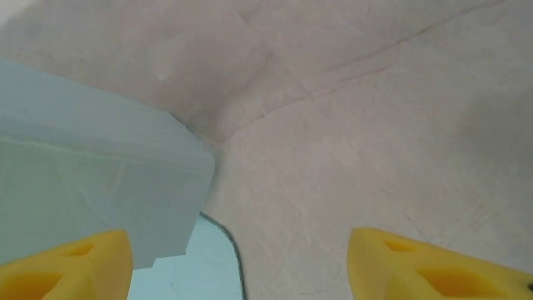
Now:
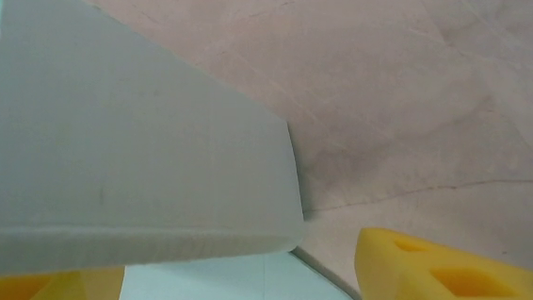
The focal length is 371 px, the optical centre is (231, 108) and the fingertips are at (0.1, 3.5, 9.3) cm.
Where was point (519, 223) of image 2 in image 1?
[297, 127]
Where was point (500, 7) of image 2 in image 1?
out of view
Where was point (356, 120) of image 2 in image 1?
[206, 87]
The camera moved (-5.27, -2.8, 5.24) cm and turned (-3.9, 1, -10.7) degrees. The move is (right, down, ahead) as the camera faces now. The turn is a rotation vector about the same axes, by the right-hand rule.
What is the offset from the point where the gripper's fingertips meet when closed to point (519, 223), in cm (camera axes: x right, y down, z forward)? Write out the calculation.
Same point in image 1: (297, 127)
Lens distortion: small
Corrected for the turn = (297, 127) rotated by (3.9, -1, 10.7) degrees = (288, 113)
Parallax in x = 288 - 519 = -231 px
Pixels from centre = 288 - 231 = 57 px
Depth = (focal length × move right - pixels from centre × move ahead) / parallax = (371 × (-5.27) - 57 × 5.24) / (-231) = (-1955.17 - 298.68) / (-231) = -2253.85 / (-231) = 9.8 cm
Right of the camera = (x - centre x) × depth / focal length = (519 - 231) × 9.8 / 371 = 7.6 cm
Down from the camera = (y - centre y) × depth / focal length = (223 - 108) × 9.8 / 371 = 3.0 cm
Offset = (right, down, depth) - fingertips = (7.6, 3.0, 9.8) - (0.1, 3.5, 9.3) = (7.5, -0.5, 0.5) cm
Would the fingertips close on that exact spot? no
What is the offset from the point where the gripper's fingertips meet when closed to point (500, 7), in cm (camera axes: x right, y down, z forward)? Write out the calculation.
Same point in image 1: out of view, so can't triangulate
Depth ≈ 10.3 cm
Right of the camera ≈ 7.6 cm
Down from the camera ≈ -2.9 cm
Offset = (right, down, depth) - fingertips = (7.6, -2.9, 10.3) - (0.1, 3.5, 9.3) = (7.5, -6.4, 1.0) cm
Would the fingertips close on that exact spot? no
